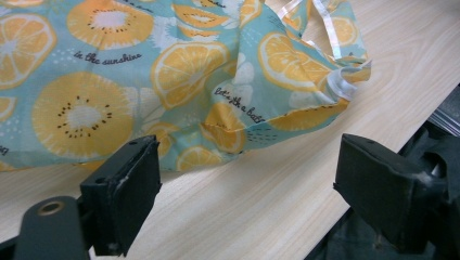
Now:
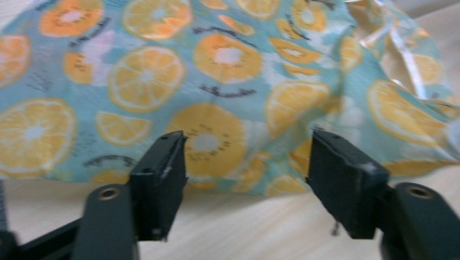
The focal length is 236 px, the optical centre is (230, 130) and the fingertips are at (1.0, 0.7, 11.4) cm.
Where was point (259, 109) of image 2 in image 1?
[145, 75]
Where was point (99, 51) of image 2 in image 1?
out of view
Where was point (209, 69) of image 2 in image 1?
[87, 35]
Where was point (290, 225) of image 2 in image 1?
[209, 200]
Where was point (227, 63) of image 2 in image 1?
[109, 27]
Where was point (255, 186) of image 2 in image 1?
[164, 162]
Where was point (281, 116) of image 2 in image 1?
[170, 79]
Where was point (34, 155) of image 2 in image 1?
out of view
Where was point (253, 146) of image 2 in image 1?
[141, 115]
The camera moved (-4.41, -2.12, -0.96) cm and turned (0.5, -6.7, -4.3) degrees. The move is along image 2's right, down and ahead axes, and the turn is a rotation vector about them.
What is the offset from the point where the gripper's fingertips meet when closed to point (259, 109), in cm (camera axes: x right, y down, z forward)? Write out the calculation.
Match in image 1: (145, 75)
Lens distortion: small
Corrected for the turn = (145, 75) rotated by (-0.5, 6.7, 4.3) degrees = (179, 74)
Shift in x = 179 - 259 = -80 px
Pixels from centre = 179 - 230 = -51 px
Depth = (focal length * move right - pixels from centre * move ahead) / shift = (236 * (-4.41) - (-51) * (-0.96)) / (-80) = (-1040.76 - 48.96) / (-80) = -1089.72 / (-80) = 13.6 cm
Right of the camera = (x - centre x) * depth / focal length = (259 - 230) * 13.6 / 236 = 1.7 cm
Down from the camera = (y - centre y) * depth / focal length = (109 - 130) * 13.6 / 236 = -1.2 cm
Offset = (right, down, depth) - fingertips = (1.7, -1.2, 13.6) - (1.0, 0.7, 11.4) = (0.7, -1.9, 2.2) cm
Between the fingers? no
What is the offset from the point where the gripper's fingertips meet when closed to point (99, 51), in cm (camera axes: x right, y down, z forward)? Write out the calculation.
Match in image 1: out of view, so can't triangulate
Estimated depth ≈ 15.9 cm
Right of the camera = (x - centre x) * depth / focal length = (99 - 230) * 15.9 / 236 = -8.8 cm
Down from the camera = (y - centre y) * depth / focal length = (51 - 130) * 15.9 / 236 = -5.3 cm
Offset = (right, down, depth) - fingertips = (-8.8, -5.3, 15.9) - (1.0, 0.7, 11.4) = (-9.8, -6.0, 4.5) cm
Between the fingers? no
